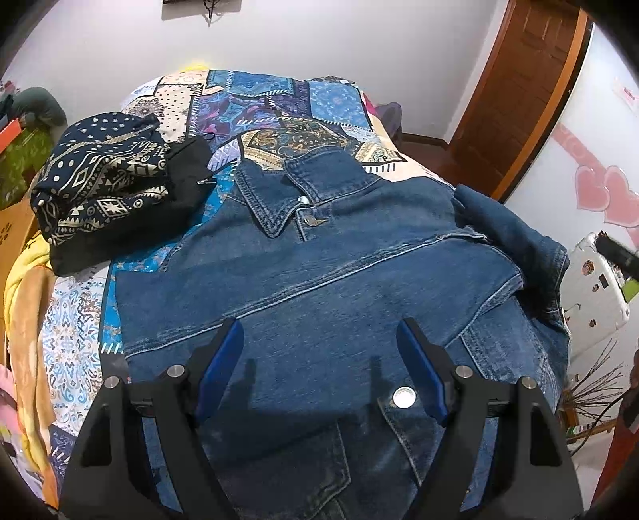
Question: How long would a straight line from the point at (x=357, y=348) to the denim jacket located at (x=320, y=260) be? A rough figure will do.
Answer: About 4 inches.

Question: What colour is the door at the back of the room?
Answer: Brown

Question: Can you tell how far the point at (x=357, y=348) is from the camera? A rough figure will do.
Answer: 7 inches or so.

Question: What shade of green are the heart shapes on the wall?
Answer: They're pink, not green.

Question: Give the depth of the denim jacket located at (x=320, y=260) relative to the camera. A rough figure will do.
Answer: Somewhere near 9 inches.

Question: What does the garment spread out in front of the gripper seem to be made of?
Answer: It seems to be made of denim.

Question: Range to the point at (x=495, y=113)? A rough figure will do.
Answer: I'd estimate 52 inches.

